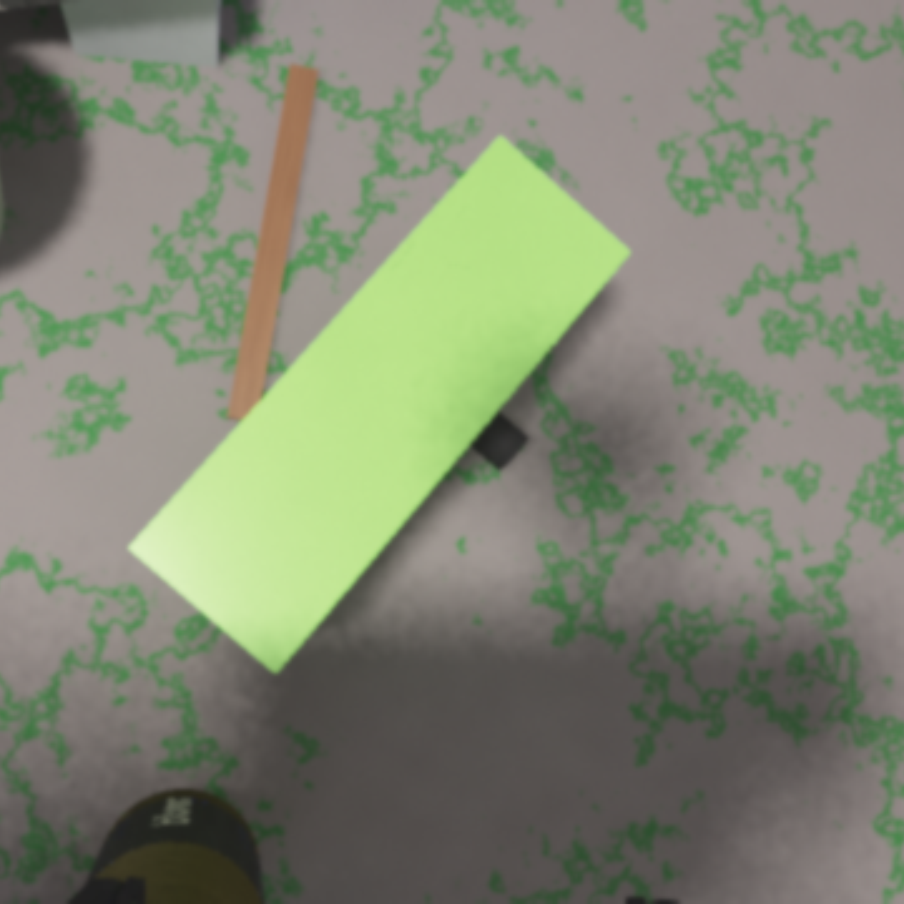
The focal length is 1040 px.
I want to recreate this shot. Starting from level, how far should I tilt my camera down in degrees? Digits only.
76
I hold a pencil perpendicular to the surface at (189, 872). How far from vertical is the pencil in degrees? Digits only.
60
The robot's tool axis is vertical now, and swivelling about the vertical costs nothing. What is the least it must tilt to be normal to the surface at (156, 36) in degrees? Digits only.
90
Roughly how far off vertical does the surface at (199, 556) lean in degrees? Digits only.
90
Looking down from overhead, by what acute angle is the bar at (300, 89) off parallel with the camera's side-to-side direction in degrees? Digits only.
82
